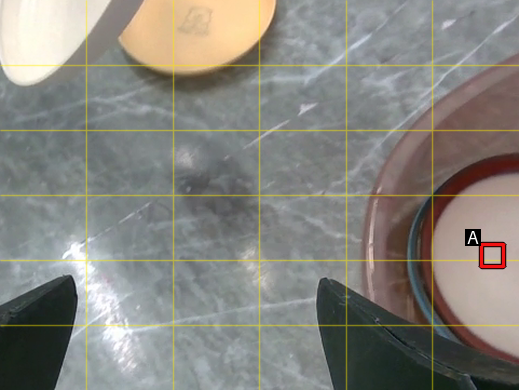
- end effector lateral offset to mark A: Right by 25.2 centimetres
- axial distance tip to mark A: 14.3 centimetres
